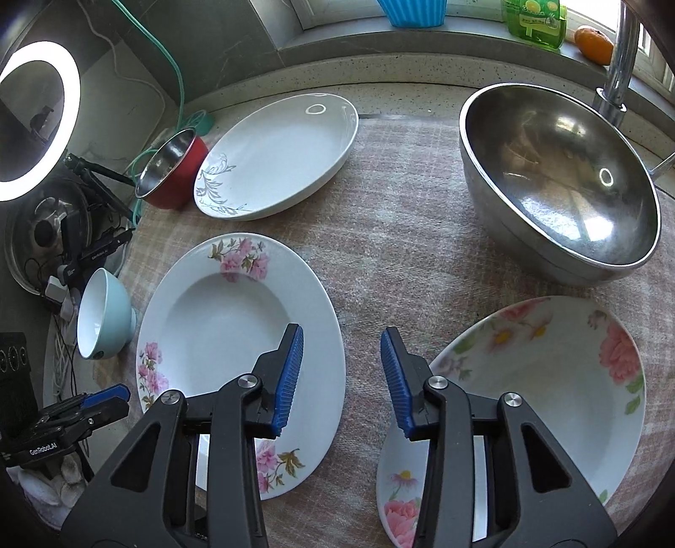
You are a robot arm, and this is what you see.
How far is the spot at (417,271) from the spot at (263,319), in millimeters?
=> About 110 mm.
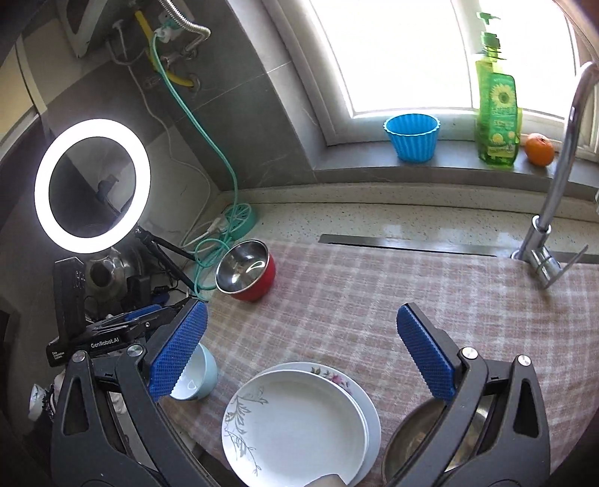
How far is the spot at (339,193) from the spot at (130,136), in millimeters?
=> About 457 mm.
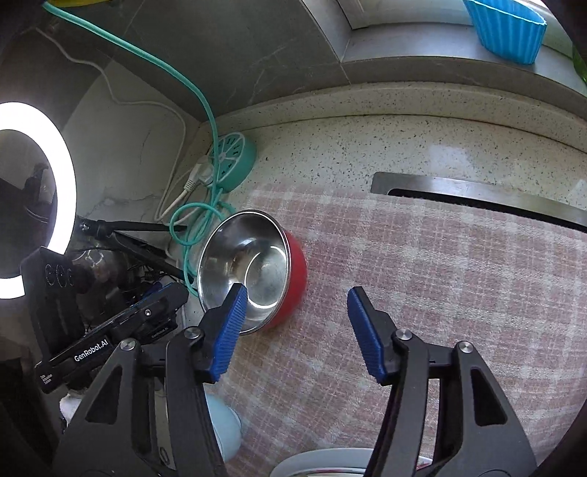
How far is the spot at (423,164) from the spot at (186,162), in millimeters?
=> About 445 mm.
